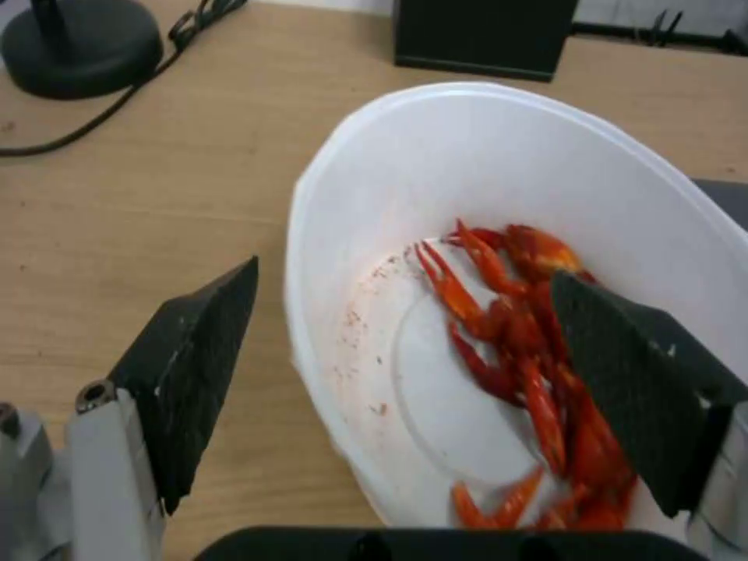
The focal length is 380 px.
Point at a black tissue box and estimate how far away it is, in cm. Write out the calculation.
Position in the image: (499, 37)
Edges: (394, 40), (564, 40)
Size in the image = 564 - 394 = 170 px
Physical size ≈ 20.2 cm
Distance = focal length · physical size / size in the image = 380 · 20.2 / 170 = 45.2 cm
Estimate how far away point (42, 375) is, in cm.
24.5
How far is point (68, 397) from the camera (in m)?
0.238
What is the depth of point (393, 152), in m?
0.264
